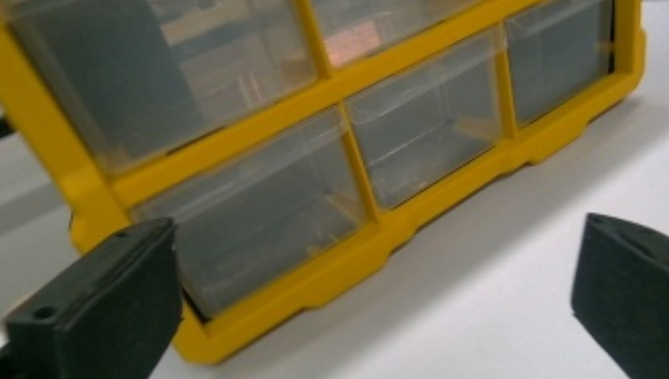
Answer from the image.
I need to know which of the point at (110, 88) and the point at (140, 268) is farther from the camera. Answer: The point at (110, 88) sits farther back.
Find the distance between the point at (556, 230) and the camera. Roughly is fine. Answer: That's 26 cm.
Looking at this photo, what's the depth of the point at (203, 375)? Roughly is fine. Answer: Close to 25 cm.
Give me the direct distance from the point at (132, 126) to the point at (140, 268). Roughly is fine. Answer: That's roughly 14 cm.
